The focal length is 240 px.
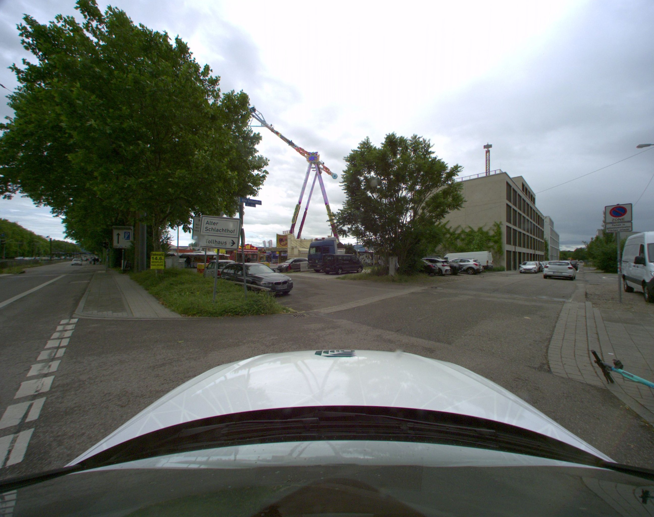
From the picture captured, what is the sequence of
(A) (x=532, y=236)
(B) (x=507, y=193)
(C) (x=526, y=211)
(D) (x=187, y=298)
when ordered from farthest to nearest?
(A) (x=532, y=236) > (C) (x=526, y=211) > (B) (x=507, y=193) > (D) (x=187, y=298)

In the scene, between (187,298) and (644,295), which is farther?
(644,295)

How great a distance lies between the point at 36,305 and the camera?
8.17 m

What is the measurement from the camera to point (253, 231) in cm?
793

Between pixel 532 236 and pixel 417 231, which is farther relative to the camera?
pixel 532 236

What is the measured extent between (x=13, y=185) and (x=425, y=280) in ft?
106

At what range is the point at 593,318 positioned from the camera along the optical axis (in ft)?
20.1

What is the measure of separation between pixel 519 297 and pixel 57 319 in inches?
565

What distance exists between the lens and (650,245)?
9.41 m

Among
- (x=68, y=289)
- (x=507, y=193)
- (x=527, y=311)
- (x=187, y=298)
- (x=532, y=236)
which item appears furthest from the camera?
(x=532, y=236)

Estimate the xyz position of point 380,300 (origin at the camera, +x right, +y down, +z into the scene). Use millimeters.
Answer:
(1843, 1629, 9274)

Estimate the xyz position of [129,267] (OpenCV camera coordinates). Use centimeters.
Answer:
(-1878, 100, 2272)

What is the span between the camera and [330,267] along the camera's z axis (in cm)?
2311

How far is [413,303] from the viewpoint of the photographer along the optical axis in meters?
8.51

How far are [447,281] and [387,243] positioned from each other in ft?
14.7

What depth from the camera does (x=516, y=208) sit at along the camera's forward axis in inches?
1612

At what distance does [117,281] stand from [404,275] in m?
18.3

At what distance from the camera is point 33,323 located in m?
5.69

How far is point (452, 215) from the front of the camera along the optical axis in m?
41.1

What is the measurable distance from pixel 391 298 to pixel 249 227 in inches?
232

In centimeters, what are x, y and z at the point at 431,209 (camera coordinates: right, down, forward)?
(632, -295, 1555)

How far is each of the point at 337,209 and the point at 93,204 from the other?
86.5 ft
